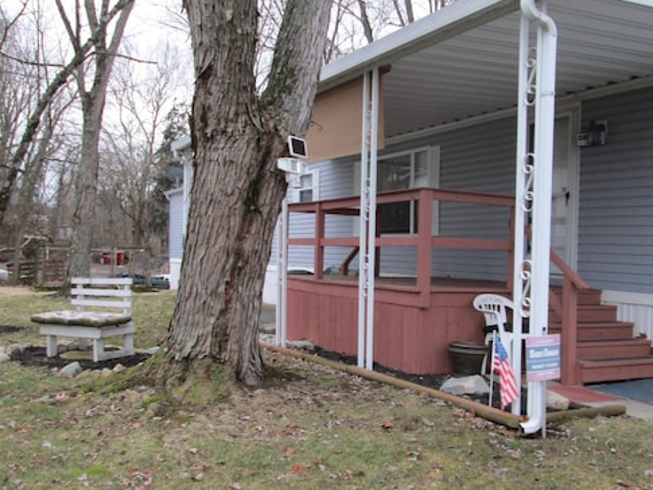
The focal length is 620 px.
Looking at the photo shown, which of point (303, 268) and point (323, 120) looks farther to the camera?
point (303, 268)

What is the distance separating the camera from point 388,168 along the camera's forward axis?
34.4 ft

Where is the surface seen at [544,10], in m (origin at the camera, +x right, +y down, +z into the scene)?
(1.50, -1.62, 4.28)

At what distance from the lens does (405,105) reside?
8.04 m

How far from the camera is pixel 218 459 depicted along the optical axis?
3.72 m

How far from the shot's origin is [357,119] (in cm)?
654

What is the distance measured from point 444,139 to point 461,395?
4.96 meters

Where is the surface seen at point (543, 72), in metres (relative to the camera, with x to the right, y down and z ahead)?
(1.48, -1.18, 4.23)

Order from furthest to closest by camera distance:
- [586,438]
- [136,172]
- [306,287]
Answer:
[136,172] > [306,287] > [586,438]

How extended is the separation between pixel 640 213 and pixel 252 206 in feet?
13.8

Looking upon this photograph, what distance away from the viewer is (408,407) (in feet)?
16.0

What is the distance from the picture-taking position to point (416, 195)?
588 cm

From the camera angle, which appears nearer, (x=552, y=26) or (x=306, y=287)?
(x=552, y=26)

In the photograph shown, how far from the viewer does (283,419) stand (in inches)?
175

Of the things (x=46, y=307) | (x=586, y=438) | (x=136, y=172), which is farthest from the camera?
(x=136, y=172)

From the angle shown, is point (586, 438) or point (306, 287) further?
point (306, 287)

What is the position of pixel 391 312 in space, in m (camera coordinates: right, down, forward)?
(0.67, 0.70, 6.34)

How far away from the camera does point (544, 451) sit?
386cm

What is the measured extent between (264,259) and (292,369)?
1648 millimetres

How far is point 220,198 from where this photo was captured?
16.1ft

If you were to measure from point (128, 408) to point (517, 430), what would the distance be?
2.81 metres

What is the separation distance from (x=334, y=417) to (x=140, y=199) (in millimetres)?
32167

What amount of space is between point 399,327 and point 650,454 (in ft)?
9.10
